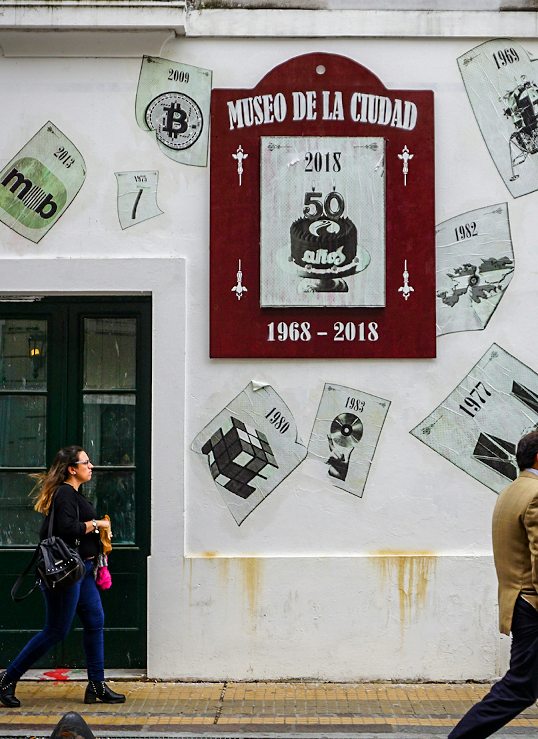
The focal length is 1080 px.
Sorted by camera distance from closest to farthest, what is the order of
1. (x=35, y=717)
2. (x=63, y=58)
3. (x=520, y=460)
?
(x=520, y=460) < (x=35, y=717) < (x=63, y=58)

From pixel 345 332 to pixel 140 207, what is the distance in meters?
1.93

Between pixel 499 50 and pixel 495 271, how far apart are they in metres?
1.83

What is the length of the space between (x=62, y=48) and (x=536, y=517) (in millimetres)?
5493

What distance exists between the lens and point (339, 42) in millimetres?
8799

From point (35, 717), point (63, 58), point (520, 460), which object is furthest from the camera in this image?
point (63, 58)

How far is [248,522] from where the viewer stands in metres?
8.58

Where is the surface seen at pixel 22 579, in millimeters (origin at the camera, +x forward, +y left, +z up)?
(7758, 1732, -1475)

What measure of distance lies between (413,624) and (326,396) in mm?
1900

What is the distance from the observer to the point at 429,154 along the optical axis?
8.70 meters

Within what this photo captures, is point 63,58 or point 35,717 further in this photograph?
point 63,58

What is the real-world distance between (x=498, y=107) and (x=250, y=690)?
5009 millimetres

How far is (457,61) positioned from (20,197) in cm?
371

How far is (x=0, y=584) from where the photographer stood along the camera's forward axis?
883 cm

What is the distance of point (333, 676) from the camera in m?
8.43

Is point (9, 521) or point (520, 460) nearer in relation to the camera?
point (520, 460)

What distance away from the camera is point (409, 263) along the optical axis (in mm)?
8678

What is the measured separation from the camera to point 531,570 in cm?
586

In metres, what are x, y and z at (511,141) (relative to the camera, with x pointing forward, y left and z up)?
(8.75, -1.98, 1.86)

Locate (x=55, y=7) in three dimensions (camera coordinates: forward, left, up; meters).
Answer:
(8.53, 1.68, 2.85)

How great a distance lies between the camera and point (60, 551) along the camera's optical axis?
7608 millimetres

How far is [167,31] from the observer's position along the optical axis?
8597 millimetres
